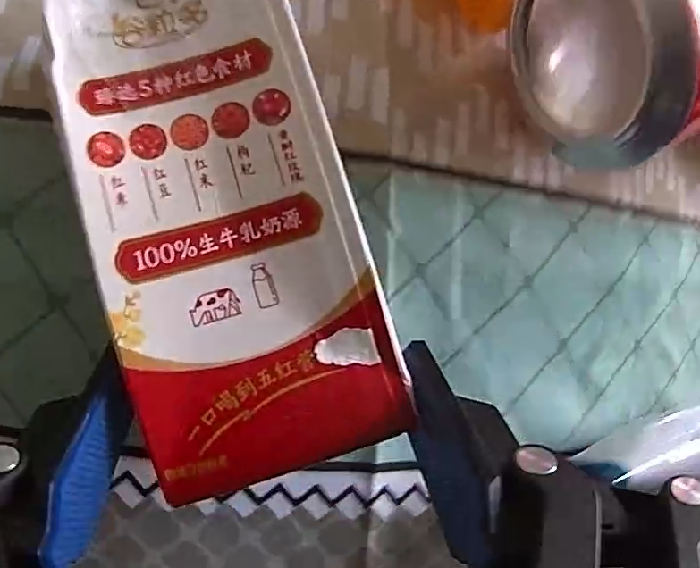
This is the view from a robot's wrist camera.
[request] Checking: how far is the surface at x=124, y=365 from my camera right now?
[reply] Roughly 9.4 cm
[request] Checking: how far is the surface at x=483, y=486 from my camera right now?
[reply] Roughly 8.0 cm
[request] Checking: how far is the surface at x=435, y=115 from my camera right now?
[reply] Roughly 15.6 cm
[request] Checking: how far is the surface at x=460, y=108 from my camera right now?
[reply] Roughly 15.9 cm
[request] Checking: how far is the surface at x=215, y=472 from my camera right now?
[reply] Roughly 9.8 cm
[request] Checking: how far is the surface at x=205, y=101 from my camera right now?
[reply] Roughly 10.0 cm
